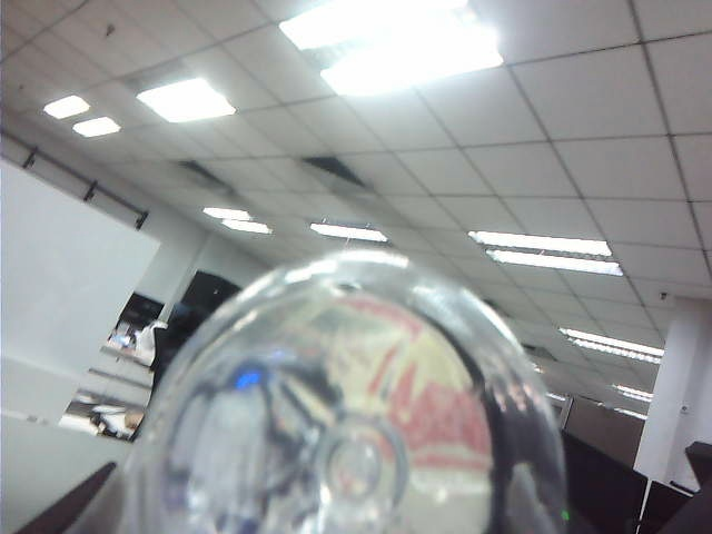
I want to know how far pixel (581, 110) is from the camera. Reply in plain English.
Pixel (581, 110) sits 255.1 centimetres from the camera.
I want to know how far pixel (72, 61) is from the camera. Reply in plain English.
Pixel (72, 61) sits 422.7 centimetres from the camera.
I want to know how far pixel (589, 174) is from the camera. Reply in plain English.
Pixel (589, 174) sits 301.9 centimetres from the camera.
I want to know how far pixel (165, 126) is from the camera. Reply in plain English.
Pixel (165, 126) sits 483.3 centimetres from the camera.
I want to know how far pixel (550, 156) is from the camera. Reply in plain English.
Pixel (550, 156) sits 301.1 centimetres from the camera.
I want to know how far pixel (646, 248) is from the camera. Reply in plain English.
Pixel (646, 248) sits 358.0 centimetres from the camera.
